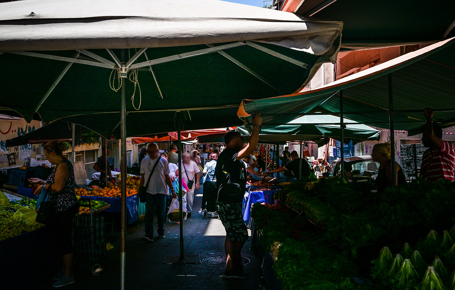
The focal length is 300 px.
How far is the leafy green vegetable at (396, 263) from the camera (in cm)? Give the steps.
Endpoints: (400, 254), (390, 276)
Real size ≈ 17.9 cm
Apparent size = sqrt((400 - 390)^2 + (276 - 254)^2) = 24 px
Distance from the camera = focal length * real size / apparent size = 300 * 17.9 / 24 = 223.8 cm
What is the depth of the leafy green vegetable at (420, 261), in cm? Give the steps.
Endpoints: (412, 253), (425, 271)
Real size ≈ 16.0 cm
Apparent size = sqrt((425 - 412)^2 + (271 - 253)^2) = 22 px
Distance from the camera = focal length * real size / apparent size = 300 * 16.0 / 22 = 218.2 cm
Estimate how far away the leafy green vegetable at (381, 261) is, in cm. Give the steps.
Endpoints: (386, 246), (374, 278)
Real size ≈ 26.4 cm
Apparent size = sqrt((386 - 374)^2 + (278 - 246)^2) = 34 px
Distance from the camera = focal length * real size / apparent size = 300 * 26.4 / 34 = 232.9 cm
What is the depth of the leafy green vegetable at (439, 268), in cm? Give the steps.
Endpoints: (434, 259), (446, 279)
Real size ≈ 16.4 cm
Apparent size = sqrt((446 - 434)^2 + (279 - 259)^2) = 23 px
Distance from the camera = focal length * real size / apparent size = 300 * 16.4 / 23 = 213.9 cm
